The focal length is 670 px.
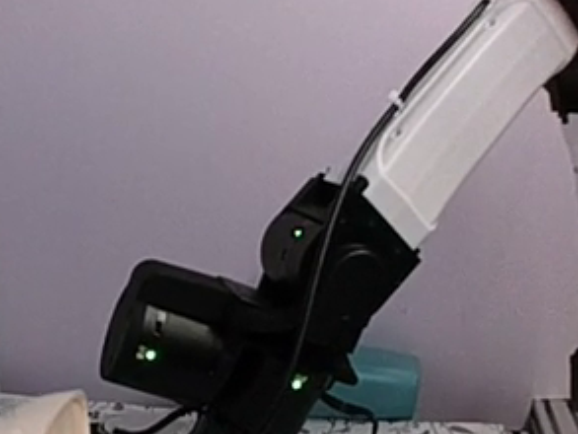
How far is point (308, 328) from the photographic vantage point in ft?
1.126

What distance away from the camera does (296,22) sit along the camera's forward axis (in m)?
0.714

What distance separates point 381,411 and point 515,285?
0.667 ft

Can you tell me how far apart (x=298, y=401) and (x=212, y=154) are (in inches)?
17.49

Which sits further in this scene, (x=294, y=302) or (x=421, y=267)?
(x=421, y=267)

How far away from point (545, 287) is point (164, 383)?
1.706 feet

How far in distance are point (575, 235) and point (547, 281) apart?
59 millimetres

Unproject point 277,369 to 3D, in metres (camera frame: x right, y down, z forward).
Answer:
(-0.006, 0.081, 0.354)

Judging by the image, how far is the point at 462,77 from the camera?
1.219ft

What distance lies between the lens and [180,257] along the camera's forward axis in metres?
0.786

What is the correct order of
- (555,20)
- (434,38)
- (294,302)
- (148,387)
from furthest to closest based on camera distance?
1. (434,38)
2. (555,20)
3. (294,302)
4. (148,387)

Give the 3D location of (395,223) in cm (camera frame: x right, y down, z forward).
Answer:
(5.7, 0.3, 35.7)

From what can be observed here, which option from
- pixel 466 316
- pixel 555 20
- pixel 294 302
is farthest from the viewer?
pixel 466 316

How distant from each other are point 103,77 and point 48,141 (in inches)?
4.27

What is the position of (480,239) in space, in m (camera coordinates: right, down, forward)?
(0.209, 0.021, 0.719)

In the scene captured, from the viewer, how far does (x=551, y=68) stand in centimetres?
38.7

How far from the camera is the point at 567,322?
72.1 cm

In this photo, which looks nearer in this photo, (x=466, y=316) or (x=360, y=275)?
(x=360, y=275)

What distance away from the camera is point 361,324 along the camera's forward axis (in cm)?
35.0

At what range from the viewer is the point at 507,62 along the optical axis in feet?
1.239

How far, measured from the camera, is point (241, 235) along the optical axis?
2.522 feet

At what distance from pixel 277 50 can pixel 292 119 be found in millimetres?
77
